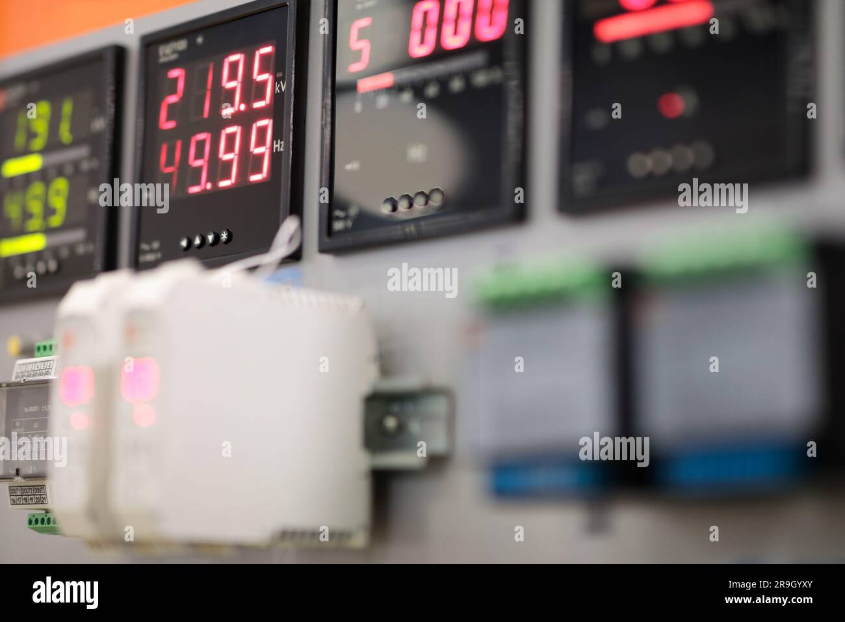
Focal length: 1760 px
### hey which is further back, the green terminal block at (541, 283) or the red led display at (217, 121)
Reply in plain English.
Of the pair the green terminal block at (541, 283) and the red led display at (217, 121), the one farther out is the red led display.

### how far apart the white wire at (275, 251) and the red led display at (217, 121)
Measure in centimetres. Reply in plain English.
Measured point to point, the white wire at (275, 251) and the red led display at (217, 121) are 6.8 cm apart.

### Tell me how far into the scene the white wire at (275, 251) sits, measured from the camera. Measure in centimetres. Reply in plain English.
In this image, the depth of the white wire at (275, 251) is roughly 63.3 cm.

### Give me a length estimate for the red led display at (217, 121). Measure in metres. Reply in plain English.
The physical length of the red led display at (217, 121) comes to roughly 0.066 m.

